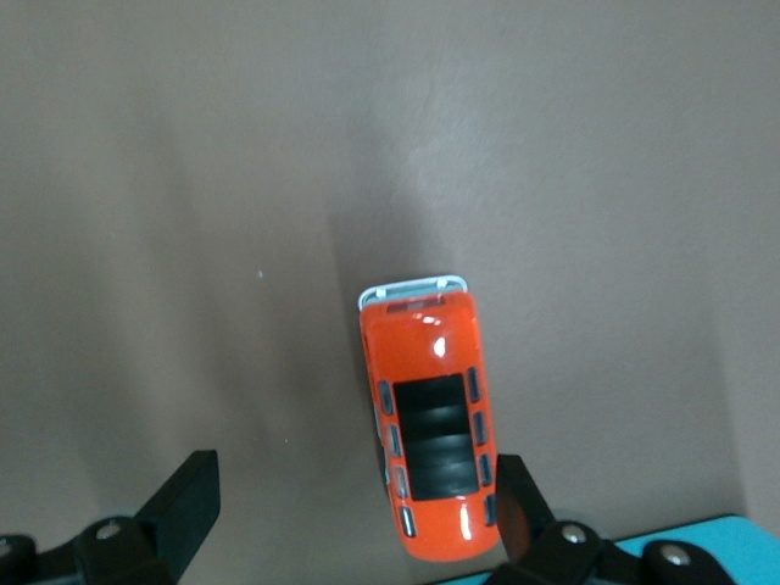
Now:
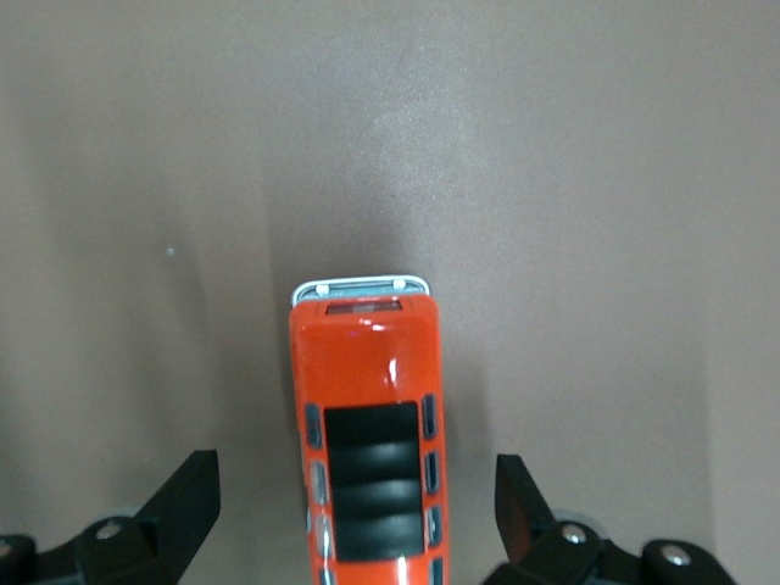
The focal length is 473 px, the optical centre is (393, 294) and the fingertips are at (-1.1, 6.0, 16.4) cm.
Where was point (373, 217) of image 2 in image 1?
[416, 231]
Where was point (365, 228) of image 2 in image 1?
[410, 241]
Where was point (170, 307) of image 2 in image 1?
[263, 318]
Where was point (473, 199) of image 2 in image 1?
[496, 207]
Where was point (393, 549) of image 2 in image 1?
[454, 488]
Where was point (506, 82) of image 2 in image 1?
[515, 108]
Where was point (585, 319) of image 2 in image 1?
[603, 298]
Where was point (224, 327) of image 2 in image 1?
[306, 329]
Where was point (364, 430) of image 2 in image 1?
[424, 397]
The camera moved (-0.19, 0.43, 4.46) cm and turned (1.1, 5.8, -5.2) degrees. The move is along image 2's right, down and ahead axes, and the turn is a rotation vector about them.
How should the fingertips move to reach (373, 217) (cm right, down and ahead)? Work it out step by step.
Same point in image 1: (416, 231)
Lens distortion: small
Corrected for the turn = (416, 231) rotated by (-1.1, -5.8, 5.2) degrees = (373, 240)
Disparity in y = 240 - 217 = 23 px
Pixels from centre = 240 - 294 = -54 px
Depth = (focal length * move down - pixels from centre * move ahead) / disparity = (473 * 0.43 - (-54) * 4.46) / 23 = (203.39 - (-240.84)) / 23 = 444.23 / 23 = 19.3 cm
Right of the camera = (x - centre x) * depth / focal length = (373 - 393) * 19.3 / 473 = -0.8 cm
Down from the camera = (y - centre y) * depth / focal length = (217 - 294) * 19.3 / 473 = -3.1 cm
Offset = (right, down, depth) - fingertips = (-0.8, -3.1, 19.3) - (-1.1, 6.0, 16.4) = (0.3, -9.1, 2.9) cm
Is that point where the fingertips would close? no
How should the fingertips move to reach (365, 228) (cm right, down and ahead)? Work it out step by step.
Same point in image 1: (410, 241)
Lens distortion: small
Corrected for the turn = (410, 241) rotated by (-1.1, -5.8, 5.2) degrees = (366, 250)
Disparity in y = 250 - 228 = 22 px
Pixels from centre = 250 - 294 = -44 px
Depth = (focal length * move down - pixels from centre * move ahead) / disparity = (473 * 0.43 - (-44) * 4.46) / 22 = (203.39 - (-196.24)) / 22 = 399.63 / 22 = 18.2 cm
Right of the camera = (x - centre x) * depth / focal length = (365 - 393) * 18.2 / 473 = -1.1 cm
Down from the camera = (y - centre y) * depth / focal length = (228 - 294) * 18.2 / 473 = -2.5 cm
Offset = (right, down, depth) - fingertips = (-1.1, -2.5, 18.2) - (-1.1, 6.0, 16.4) = (0.0, -8.5, 1.8) cm
Is that point where the fingertips would close? no
